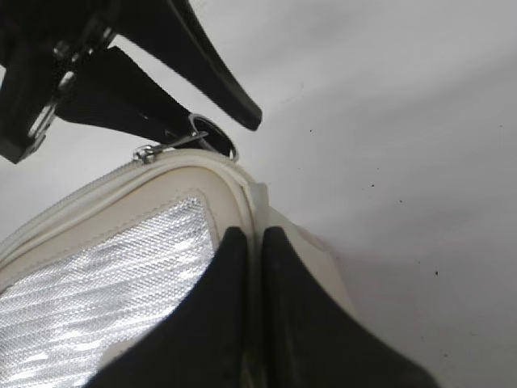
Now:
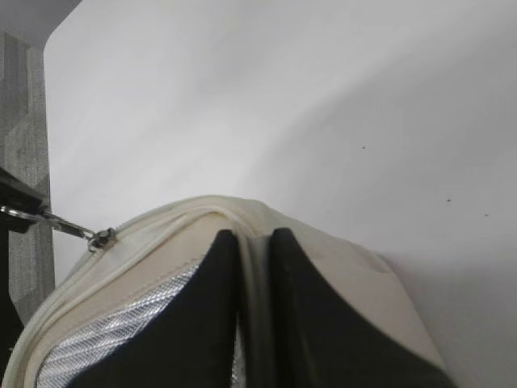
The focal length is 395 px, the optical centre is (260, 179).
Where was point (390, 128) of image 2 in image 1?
[361, 128]
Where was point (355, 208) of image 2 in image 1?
[317, 193]
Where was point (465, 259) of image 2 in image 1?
[403, 250]
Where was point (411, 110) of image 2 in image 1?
[382, 115]
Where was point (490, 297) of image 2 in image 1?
[418, 283]
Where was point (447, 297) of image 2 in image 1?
[383, 279]
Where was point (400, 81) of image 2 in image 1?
[377, 88]
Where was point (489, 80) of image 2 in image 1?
[451, 102]
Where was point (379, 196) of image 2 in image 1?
[341, 186]
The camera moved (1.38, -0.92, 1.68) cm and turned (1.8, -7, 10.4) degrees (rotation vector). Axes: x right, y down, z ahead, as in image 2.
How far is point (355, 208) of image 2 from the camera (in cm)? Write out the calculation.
Match in image 1: (317, 193)
Lens distortion: small
Corrected for the turn = (317, 193) rotated by (-1.8, 7, -10.4) degrees = (370, 191)
Parallax in y = 191 − 208 = -17 px
Pixels from centre = 191 − 179 = 12 px
Depth = (focal length × move down − pixels from centre × move ahead) / parallax = (395 × (-0.92) − 12 × 1.68) / (-17) = (-363.4 − 20.16) / (-17) = -383.56 / (-17) = 22.6 cm
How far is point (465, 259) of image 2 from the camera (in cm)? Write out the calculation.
Match in image 1: (403, 250)
Lens distortion: small
Corrected for the turn = (403, 250) rotated by (-1.8, 7, -10.4) degrees = (474, 234)
Parallax in y = 234 − 259 = -25 px
Pixels from centre = 234 − 179 = 55 px
Depth = (focal length × move down − pixels from centre × move ahead) / parallax = (395 × (-0.92) − 55 × 1.68) / (-25) = (-363.4 − 92.4) / (-25) = -455.8 / (-25) = 18.2 cm
